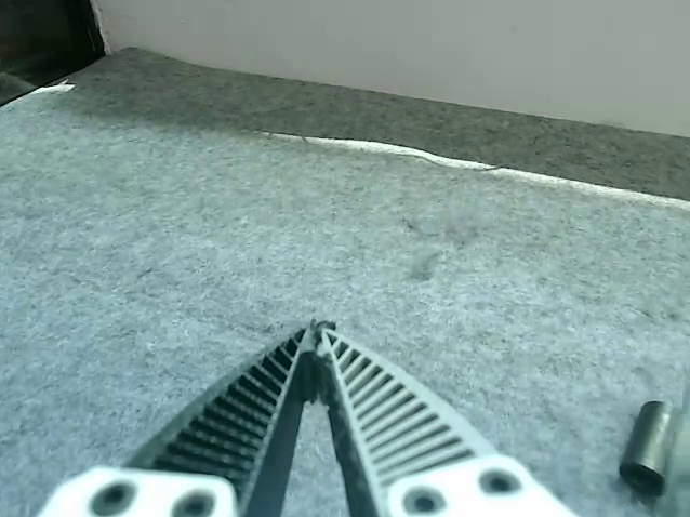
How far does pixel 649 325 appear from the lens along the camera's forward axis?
25.5 cm

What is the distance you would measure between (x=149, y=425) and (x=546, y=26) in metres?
0.394

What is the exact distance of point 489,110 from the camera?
17.08 inches

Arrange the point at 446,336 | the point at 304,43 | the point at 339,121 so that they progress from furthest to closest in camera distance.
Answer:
1. the point at 304,43
2. the point at 339,121
3. the point at 446,336

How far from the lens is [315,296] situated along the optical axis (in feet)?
0.900

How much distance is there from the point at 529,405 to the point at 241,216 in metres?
0.210

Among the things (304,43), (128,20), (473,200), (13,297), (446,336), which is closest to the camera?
(446,336)

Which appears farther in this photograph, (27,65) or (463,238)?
(27,65)

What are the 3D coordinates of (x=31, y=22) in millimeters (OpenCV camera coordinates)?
(-312, -235, 482)

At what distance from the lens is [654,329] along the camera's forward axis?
9.95 inches

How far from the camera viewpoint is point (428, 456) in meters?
0.083

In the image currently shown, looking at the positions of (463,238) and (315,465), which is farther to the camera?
(463,238)

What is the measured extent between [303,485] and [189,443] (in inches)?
5.10

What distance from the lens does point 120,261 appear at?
0.299m

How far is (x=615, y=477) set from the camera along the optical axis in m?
0.199

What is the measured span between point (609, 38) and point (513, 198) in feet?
0.521

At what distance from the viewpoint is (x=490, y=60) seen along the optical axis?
0.417 m

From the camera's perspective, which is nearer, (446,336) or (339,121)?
(446,336)

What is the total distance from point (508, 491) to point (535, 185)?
0.312m

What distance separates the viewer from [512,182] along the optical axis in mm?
353

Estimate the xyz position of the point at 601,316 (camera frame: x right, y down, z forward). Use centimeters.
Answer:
(13.6, 3.1, 26.0)

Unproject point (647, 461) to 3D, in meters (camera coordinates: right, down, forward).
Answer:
(0.117, 0.079, 0.189)

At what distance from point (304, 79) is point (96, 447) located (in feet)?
1.278
